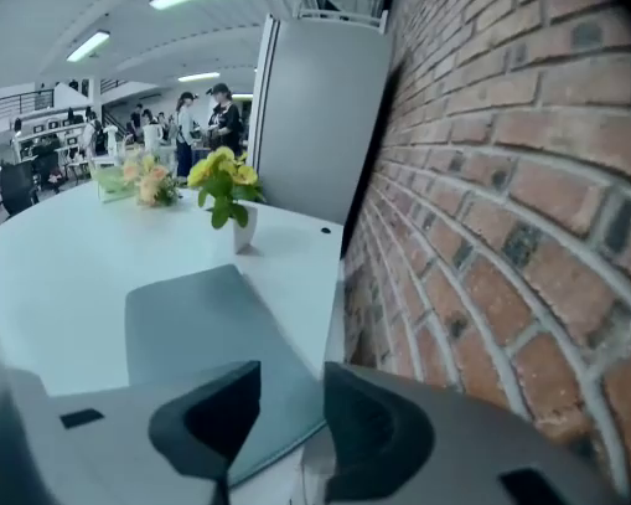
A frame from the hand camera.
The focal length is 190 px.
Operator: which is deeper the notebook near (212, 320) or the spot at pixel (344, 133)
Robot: the spot at pixel (344, 133)
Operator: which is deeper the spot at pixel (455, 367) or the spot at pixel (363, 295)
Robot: the spot at pixel (363, 295)
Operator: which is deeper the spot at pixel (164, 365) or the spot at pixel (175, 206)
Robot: the spot at pixel (175, 206)
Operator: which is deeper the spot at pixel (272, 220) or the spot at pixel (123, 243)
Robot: the spot at pixel (272, 220)
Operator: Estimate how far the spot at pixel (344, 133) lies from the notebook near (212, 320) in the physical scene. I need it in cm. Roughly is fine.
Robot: 87 cm
